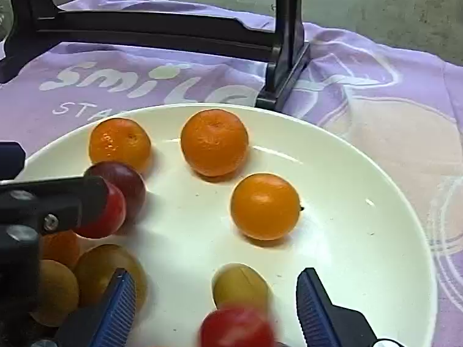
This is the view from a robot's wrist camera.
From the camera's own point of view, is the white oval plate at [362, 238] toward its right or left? right
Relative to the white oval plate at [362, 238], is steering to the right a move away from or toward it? toward
